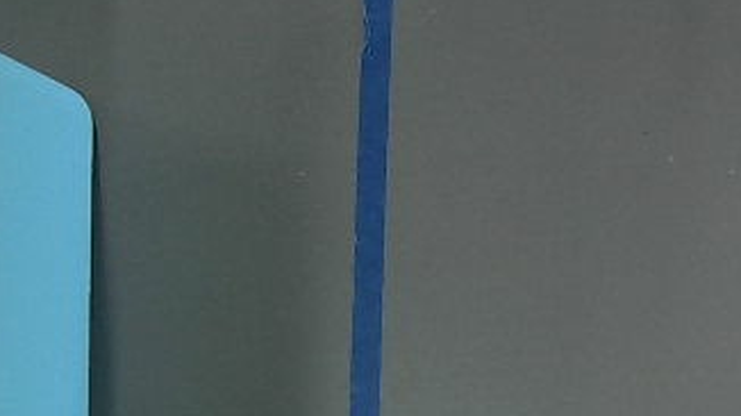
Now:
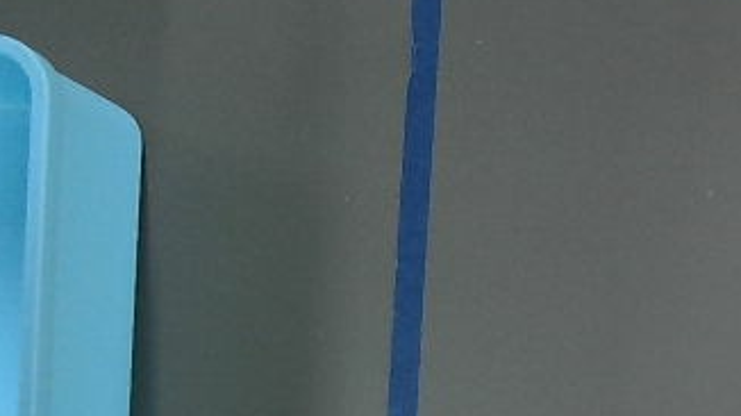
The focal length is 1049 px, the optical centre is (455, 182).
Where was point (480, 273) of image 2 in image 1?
[441, 247]
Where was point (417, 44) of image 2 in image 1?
[370, 15]
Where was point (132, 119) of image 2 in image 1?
[81, 98]
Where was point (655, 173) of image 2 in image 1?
[616, 140]
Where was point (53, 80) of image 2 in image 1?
out of view
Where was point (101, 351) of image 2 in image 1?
[51, 334]
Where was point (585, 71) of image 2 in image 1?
[542, 38]
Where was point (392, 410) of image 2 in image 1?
[355, 388]
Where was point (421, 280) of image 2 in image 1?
[381, 256]
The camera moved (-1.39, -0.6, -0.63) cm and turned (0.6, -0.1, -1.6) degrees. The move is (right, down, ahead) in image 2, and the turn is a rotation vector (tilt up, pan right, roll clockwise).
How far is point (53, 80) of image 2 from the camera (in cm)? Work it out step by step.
In image 1: out of view, so can't triangulate
Depth by eye: about 26.3 cm
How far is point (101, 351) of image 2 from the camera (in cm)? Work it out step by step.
In image 1: (51, 334)
Lens distortion: small
With the camera's turn undone = (51, 334) rotated by (-0.6, 0.1, 1.6) degrees = (48, 334)
Disparity in x = 48 - 101 = -53 px
Pixels from centre = 48 - 455 = -407 px
Depth = (focal length * move right - pixels from centre * move ahead) / disparity = (1049 * (-1.39) - (-407) * (-0.63)) / (-53) = (-1458.11 - 256.41) / (-53) = -1714.52 / (-53) = 32.3 cm
